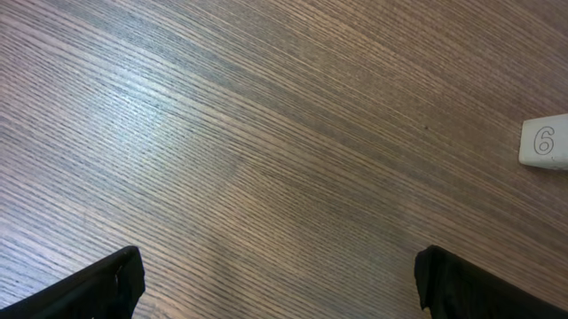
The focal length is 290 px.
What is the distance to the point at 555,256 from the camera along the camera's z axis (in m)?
0.197

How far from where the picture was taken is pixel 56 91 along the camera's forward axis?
15.5cm

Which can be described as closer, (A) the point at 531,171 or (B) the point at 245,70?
(B) the point at 245,70

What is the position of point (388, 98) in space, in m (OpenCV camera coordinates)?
(0.065, -0.039, 0.183)

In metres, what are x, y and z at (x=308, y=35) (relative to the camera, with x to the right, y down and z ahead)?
(0.014, -0.077, 0.177)

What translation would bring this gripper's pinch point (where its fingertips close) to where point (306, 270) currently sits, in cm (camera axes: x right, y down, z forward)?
(1.3, 3.2, 7.5)

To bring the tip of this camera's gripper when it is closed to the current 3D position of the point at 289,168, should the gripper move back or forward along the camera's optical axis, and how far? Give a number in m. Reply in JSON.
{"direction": "forward", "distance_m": 0.076}

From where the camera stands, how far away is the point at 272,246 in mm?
168

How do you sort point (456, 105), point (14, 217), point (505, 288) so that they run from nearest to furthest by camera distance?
1. point (505, 288)
2. point (14, 217)
3. point (456, 105)

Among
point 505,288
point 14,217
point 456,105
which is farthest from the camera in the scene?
point 456,105

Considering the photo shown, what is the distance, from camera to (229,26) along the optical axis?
17.1cm

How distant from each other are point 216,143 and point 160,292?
0.290ft

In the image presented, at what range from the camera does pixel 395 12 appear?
0.187 metres

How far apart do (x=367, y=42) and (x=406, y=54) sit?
0.027 metres

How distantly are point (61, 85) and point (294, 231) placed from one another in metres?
0.153

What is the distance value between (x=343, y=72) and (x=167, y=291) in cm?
16.5

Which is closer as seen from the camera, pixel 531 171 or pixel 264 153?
pixel 264 153

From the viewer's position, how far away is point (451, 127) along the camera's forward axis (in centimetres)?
18.9

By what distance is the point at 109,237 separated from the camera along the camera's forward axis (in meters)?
0.155

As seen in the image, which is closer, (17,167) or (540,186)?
(17,167)

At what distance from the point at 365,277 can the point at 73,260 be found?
0.165 m

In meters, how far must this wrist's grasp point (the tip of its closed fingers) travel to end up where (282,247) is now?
0.076

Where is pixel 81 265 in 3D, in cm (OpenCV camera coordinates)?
(-11.0, 5.6, 15.3)

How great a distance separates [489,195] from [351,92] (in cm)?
11.7

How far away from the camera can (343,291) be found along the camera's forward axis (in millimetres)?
173

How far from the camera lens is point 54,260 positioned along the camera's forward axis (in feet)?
0.495

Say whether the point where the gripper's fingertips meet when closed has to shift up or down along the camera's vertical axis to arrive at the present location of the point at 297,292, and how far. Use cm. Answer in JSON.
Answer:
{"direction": "down", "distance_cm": 4.5}
